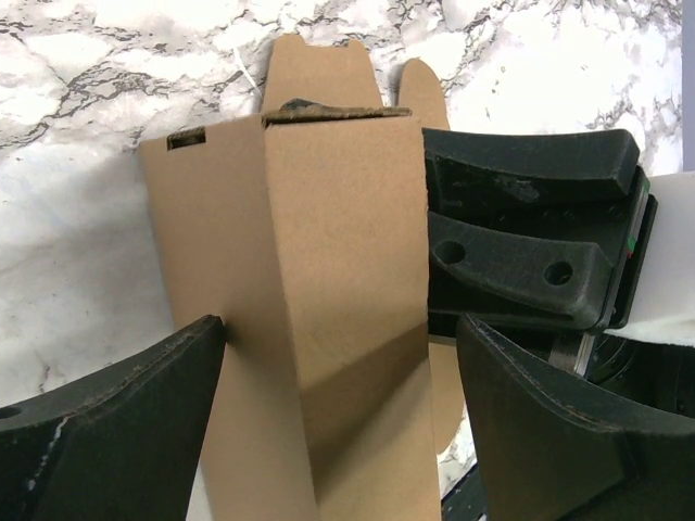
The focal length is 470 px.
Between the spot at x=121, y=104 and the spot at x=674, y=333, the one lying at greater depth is the spot at x=121, y=104.
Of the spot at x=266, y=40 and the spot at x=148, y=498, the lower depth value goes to the spot at x=148, y=498.
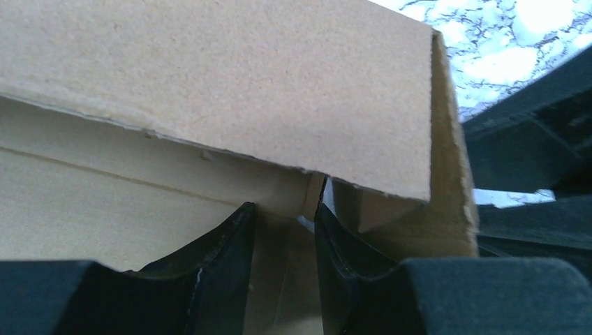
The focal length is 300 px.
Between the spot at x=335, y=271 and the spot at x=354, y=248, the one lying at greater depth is the spot at x=354, y=248.
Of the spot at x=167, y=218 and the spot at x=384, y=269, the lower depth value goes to the spot at x=384, y=269.
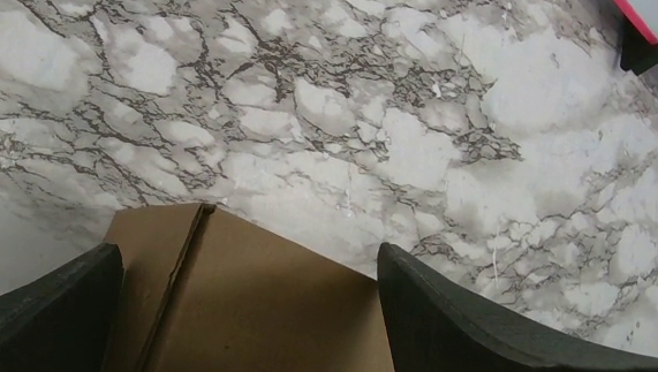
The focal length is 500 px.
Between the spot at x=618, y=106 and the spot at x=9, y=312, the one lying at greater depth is the spot at x=618, y=106.
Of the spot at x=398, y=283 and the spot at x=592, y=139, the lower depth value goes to the spot at x=398, y=283.
